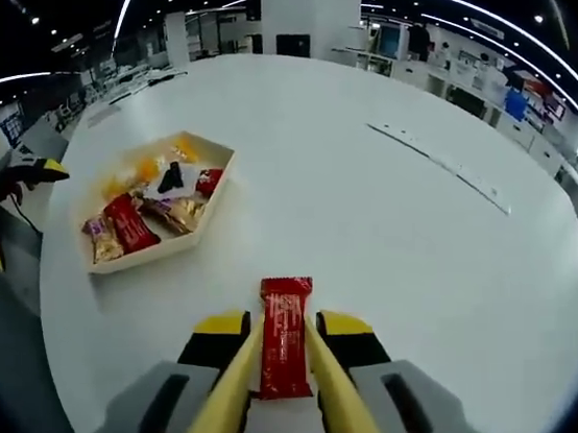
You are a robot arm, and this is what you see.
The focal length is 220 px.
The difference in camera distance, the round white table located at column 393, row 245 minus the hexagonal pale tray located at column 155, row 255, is 3 centimeters.
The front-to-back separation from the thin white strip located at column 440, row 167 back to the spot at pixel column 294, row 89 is 23 centimeters.
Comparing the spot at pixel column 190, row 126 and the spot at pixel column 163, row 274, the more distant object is the spot at pixel column 190, row 126.
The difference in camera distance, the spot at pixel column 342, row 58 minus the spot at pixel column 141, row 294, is 223 centimeters.
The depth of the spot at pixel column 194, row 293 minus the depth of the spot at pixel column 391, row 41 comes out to -135 centimeters.
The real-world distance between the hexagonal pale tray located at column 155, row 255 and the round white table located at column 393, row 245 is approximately 21 centimeters.
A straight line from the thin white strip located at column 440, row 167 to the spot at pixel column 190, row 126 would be 44 centimeters long.
